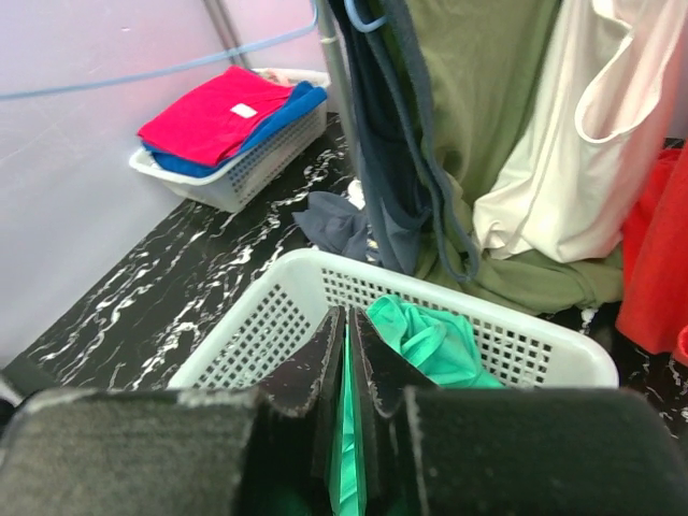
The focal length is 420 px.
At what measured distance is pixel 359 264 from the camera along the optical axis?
17.69 inches

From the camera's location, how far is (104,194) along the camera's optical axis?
2.490 ft

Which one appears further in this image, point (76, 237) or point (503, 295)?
point (76, 237)

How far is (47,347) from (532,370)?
68.6cm

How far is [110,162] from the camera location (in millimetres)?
753

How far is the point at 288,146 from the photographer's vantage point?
780mm

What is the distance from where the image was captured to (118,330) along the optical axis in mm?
629

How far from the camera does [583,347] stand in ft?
1.08

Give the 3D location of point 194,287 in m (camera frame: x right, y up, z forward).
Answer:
(-0.239, -0.039, 0.651)

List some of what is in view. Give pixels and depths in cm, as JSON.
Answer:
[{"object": "basket", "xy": [290, 269], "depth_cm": 48.6}]

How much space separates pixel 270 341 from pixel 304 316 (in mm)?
54

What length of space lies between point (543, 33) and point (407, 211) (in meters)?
0.24

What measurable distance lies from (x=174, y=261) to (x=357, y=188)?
12.99 inches

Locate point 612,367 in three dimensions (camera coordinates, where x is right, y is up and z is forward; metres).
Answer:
(0.199, -0.079, 0.314)

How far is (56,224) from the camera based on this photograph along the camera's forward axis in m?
0.71

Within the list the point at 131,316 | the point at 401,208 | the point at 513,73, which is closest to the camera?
the point at 401,208

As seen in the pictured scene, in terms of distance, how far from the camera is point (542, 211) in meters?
0.45

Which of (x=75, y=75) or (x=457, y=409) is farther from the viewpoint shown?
(x=75, y=75)
